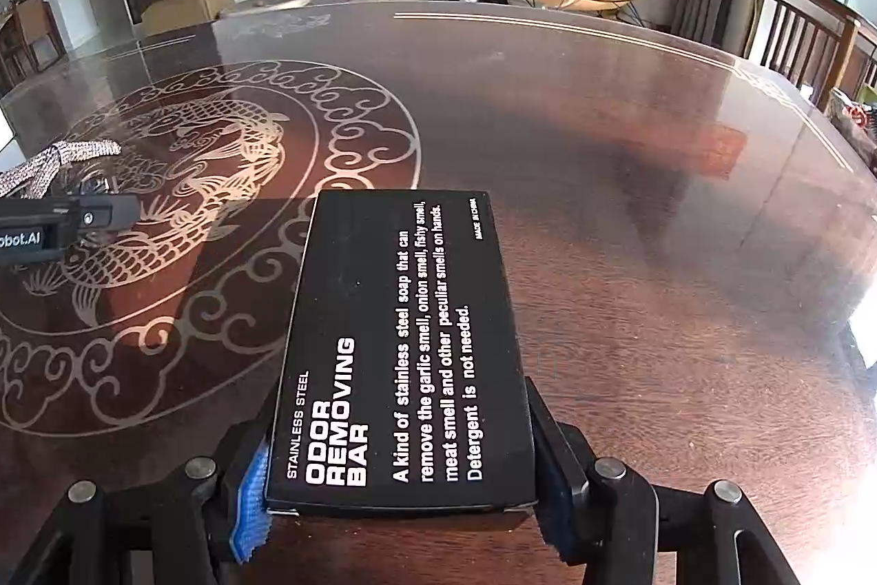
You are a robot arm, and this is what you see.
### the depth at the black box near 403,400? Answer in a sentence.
Relative to the camera, the black box near 403,400 sits at a depth of 9.1 cm.

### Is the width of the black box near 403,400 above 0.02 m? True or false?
true

